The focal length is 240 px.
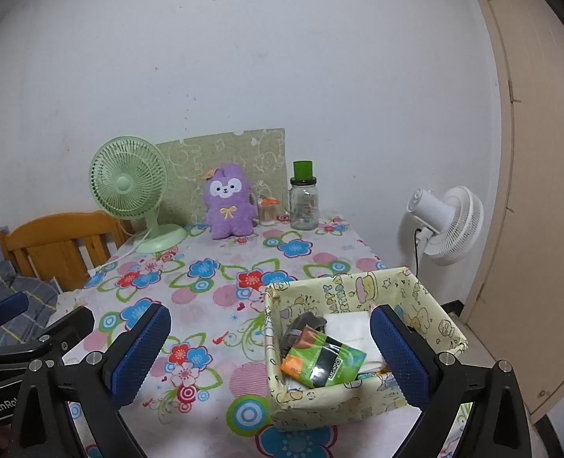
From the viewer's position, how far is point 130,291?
0.432 meters

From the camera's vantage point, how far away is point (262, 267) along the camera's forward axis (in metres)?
0.506

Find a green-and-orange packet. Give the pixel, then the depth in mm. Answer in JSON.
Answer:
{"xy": [323, 363], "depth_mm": 207}

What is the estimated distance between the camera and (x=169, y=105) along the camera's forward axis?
61.8 cm

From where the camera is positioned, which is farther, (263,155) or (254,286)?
(263,155)

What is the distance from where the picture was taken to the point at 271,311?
0.826 ft

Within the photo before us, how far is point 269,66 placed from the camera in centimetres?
61.5

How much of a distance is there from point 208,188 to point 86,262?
2.132 feet

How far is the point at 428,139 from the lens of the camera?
0.750 meters

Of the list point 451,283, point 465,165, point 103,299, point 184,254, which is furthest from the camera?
point 451,283

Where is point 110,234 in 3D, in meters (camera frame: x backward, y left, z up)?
(-0.727, 0.625, -0.015)

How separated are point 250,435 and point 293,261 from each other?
0.372 m

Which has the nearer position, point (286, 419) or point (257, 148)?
point (286, 419)

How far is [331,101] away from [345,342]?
0.688 meters

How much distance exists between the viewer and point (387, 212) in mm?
840

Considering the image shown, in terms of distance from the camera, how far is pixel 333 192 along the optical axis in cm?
78.9

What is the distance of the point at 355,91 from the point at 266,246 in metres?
0.569

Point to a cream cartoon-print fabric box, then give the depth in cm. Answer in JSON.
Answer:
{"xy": [354, 396], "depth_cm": 14.9}

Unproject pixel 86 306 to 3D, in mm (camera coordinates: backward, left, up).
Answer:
(-371, 414, -162)

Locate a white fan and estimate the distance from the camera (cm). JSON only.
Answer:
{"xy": [448, 226], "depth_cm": 65.8}
